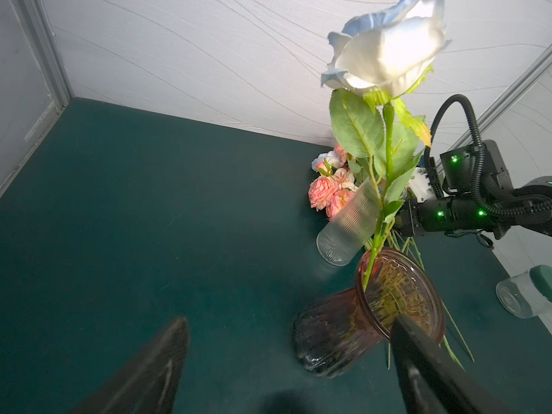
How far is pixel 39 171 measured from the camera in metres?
0.432

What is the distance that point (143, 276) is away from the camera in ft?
1.237

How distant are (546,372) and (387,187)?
645 millimetres

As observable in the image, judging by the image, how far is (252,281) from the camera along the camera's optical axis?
416 millimetres

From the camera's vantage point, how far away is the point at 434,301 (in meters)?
0.236

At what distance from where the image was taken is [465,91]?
2.126 ft

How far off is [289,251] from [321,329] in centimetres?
17.8

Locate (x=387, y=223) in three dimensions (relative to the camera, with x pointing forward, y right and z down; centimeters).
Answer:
(20.4, 10.1, 1.4)

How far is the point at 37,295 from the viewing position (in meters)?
0.331

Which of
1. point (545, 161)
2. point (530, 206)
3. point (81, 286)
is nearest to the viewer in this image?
point (530, 206)

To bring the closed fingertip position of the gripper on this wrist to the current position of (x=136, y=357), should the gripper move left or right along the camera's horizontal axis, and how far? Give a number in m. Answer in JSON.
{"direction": "left", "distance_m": 0.048}

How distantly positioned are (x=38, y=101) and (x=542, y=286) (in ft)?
3.676

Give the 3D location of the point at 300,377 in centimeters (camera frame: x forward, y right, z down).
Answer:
(35.0, 3.7, 23.8)

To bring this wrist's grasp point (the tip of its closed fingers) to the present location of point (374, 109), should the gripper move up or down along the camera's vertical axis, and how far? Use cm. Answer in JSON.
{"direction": "up", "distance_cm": 11.3}

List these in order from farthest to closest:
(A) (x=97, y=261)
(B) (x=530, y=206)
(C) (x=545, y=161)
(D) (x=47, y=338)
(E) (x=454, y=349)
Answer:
(C) (x=545, y=161)
(E) (x=454, y=349)
(A) (x=97, y=261)
(D) (x=47, y=338)
(B) (x=530, y=206)

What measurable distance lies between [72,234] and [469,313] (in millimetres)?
780

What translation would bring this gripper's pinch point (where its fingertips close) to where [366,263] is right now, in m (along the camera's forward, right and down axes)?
(0.144, 0.091, 0.008)

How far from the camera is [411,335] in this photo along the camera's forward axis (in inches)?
3.17

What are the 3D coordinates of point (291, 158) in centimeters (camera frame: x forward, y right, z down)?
(64.3, 4.3, -12.7)

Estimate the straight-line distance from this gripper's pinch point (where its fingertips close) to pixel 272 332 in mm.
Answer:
313

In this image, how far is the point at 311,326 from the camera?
333 mm

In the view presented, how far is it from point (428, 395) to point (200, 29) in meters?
0.608

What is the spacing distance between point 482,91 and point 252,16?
0.698 meters

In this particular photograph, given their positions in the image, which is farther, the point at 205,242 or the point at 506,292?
the point at 506,292

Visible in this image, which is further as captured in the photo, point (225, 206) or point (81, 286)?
point (225, 206)

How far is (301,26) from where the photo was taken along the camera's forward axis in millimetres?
485
